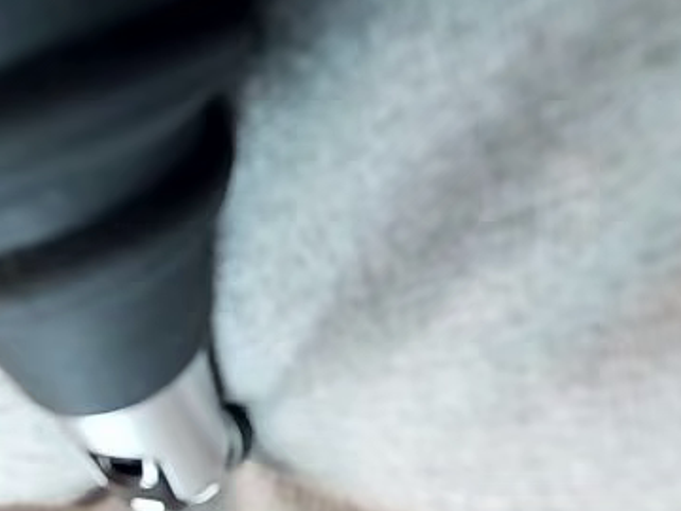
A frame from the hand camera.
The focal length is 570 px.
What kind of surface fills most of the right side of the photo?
A pale grey, fabric-like surface
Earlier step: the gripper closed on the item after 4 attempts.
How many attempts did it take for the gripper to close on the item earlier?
It took 4 attempts.
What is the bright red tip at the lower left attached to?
The tip at the lower left is not red but shiny silver, and it is attached to a dark rounded part.
Estimate the camera's range to pixel (248, 252). A rough figure will do.
Roughly 75 mm from the viewpoint.
How far into the scene is the point @ (540, 275), counting from the camera? A rough figure will do.
73 mm.
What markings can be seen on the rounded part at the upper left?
It has darker bands running across it.
